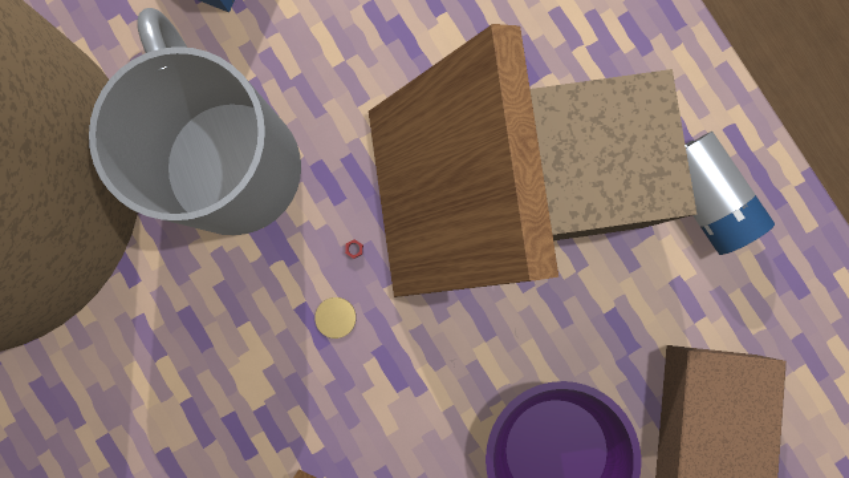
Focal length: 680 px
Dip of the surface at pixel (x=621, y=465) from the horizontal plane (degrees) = 64
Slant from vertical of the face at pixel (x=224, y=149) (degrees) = 90
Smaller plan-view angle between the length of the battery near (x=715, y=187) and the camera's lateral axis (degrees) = 57
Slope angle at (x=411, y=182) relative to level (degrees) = 61
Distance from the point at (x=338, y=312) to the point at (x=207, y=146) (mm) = 122
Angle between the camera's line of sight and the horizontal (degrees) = 86
